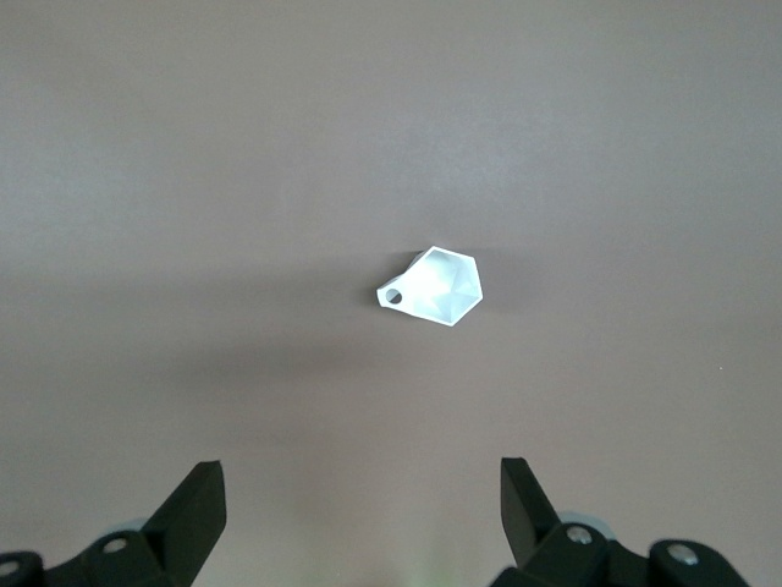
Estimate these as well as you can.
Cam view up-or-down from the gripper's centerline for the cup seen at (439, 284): up
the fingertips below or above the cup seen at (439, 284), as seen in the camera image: below
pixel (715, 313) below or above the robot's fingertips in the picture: above
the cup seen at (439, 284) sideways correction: 3 inches right
